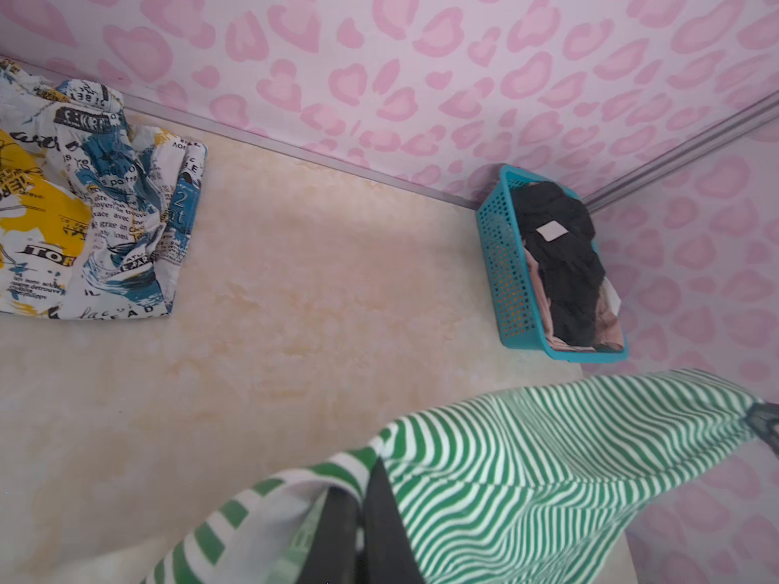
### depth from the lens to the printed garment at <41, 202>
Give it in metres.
0.330

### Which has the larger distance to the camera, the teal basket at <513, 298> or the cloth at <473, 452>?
teal basket

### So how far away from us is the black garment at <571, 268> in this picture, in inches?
23.6

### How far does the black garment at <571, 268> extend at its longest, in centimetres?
29.0

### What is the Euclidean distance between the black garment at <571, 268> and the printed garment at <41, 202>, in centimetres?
73.5

